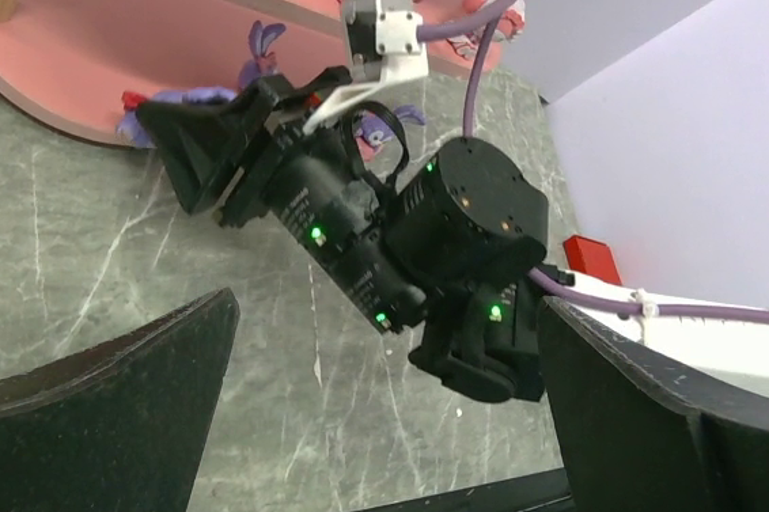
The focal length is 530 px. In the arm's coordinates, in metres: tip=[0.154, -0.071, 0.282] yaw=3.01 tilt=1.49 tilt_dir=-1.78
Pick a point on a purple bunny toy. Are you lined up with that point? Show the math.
Purple bunny toy: at (372, 133)
Going straight down, the gripper lands at: (75, 449)
Offset right in the picture ≈ 0.146 m
Offset up in the picture ≈ 0.305 m
Picture right, in the arm's axes = (cos(yaw), sin(yaw)) = (cos(3.01), sin(3.01)) = (-0.991, 0.131)
Picture up, in the arm's axes = (-sin(yaw), cos(yaw)) = (-0.131, -0.991)
Move = offset right · picture right + offset up · picture up = 0.146 · (-0.991, 0.131) + 0.305 · (-0.131, -0.991) = (-0.185, -0.283) m
New position = tip + move = (0.154, -0.071) + (-0.185, -0.283) = (-0.031, -0.354) m
Length of the move = √((-0.185)² + (-0.283)²) = 0.338 m
Lined up (within 0.02 m)? 0.338 ≥ 0.02, so no
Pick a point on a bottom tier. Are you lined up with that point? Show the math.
Bottom tier: at (101, 27)
Going straight down, the gripper lands at: (75, 449)
Offset right in the picture ≈ -0.087 m (as if seen from straight overhead; perspective puts the point's pixel right of the landing spot)
Offset up in the picture ≈ 0.291 m
Picture right, in the arm's axes = (cos(yaw), sin(yaw)) = (cos(3.01), sin(3.01)) = (-0.991, 0.131)
Picture up, in the arm's axes = (-sin(yaw), cos(yaw)) = (-0.131, -0.991)
Move = offset right · picture right + offset up · picture up = -0.087 · (-0.991, 0.131) + 0.291 · (-0.131, -0.991) = (0.048, -0.300) m
New position = tip + move = (0.154, -0.071) + (0.048, -0.300) = (0.202, -0.371) m
Length of the move = √(0.048² + (-0.300)²) = 0.304 m
Lined up (within 0.02 m)? 0.304 ≥ 0.02, so no
